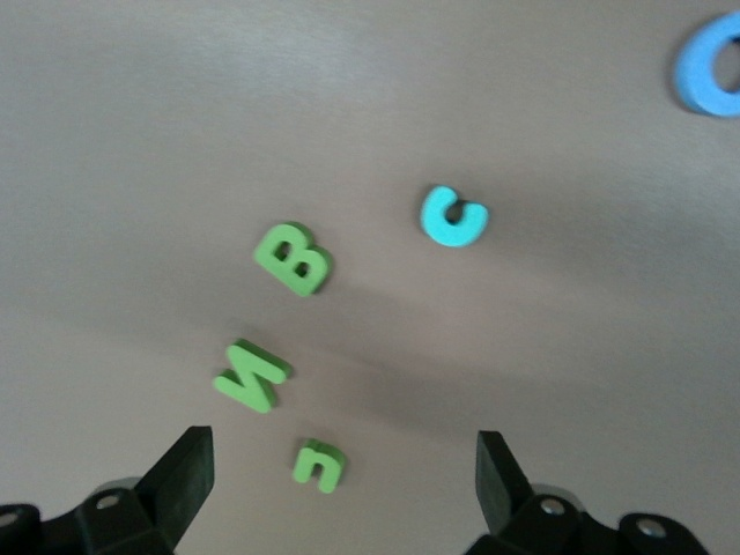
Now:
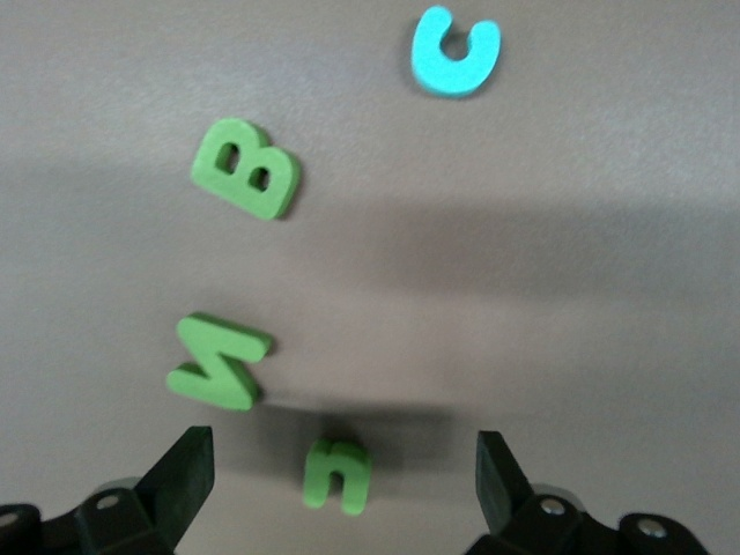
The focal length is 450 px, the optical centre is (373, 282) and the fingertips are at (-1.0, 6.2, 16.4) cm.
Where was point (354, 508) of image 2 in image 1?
[327, 488]
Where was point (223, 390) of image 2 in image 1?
[252, 396]
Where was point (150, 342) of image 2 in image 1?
[206, 353]
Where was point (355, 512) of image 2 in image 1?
[327, 491]
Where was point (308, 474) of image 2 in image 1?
[299, 460]
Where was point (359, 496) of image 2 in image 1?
[331, 481]
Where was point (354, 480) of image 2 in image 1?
[330, 471]
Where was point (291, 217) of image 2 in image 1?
[319, 296]
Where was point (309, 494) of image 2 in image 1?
[297, 473]
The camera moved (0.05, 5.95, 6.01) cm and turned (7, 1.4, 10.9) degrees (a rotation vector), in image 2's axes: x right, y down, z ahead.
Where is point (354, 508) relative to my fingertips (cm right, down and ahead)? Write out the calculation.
In image 1: (327, 488)
Lens distortion: small
Corrected for the turn = (327, 488) rotated by (-7, -1.4, -10.9) degrees = (360, 566)
Parallax in y = 566 - 508 = 58 px
Pixels from centre = 566 - 282 = 284 px
Depth = (focal length × move down - pixels from centre × move ahead) / parallax = (450 × 5.95 - 284 × 6.01) / 58 = (2677.5 - 1706.84) / 58 = 970.66 / 58 = 16.7 cm
Right of the camera = (x - centre x) × depth / focal length = (354 - 373) × 16.7 / 450 = -0.7 cm
Down from the camera = (y - centre y) × depth / focal length = (508 - 282) × 16.7 / 450 = 8.4 cm
From the fingertips = (right, down, depth) - fingertips = (-0.7, 8.4, 16.7) - (-1.0, 6.2, 16.4) = (0.3, 2.2, 0.3) cm
Would the fingertips close on that exact spot? no
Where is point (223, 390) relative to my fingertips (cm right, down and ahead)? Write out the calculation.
In image 1: (252, 396)
Lens distortion: small
Corrected for the turn = (252, 396) rotated by (-7, -1.4, -10.9) degrees = (265, 481)
Parallax in y = 481 - 390 = 91 px
Pixels from centre = 481 - 282 = 199 px
Depth = (focal length × move down - pixels from centre × move ahead) / parallax = (450 × 5.95 - 199 × 6.01) / 91 = (2677.5 - 1195.99) / 91 = 1481.51 / 91 = 16.3 cm
Right of the camera = (x - centre x) × depth / focal length = (223 - 373) × 16.3 / 450 = -5.4 cm
Down from the camera = (y - centre y) × depth / focal length = (390 - 282) × 16.3 / 450 = 3.9 cm
From the fingertips = (right, down, depth) - fingertips = (-5.4, 3.9, 16.3) - (-1.0, 6.2, 16.4) = (-4.4, -2.3, -0.1) cm
Would the fingertips close on that exact spot? no
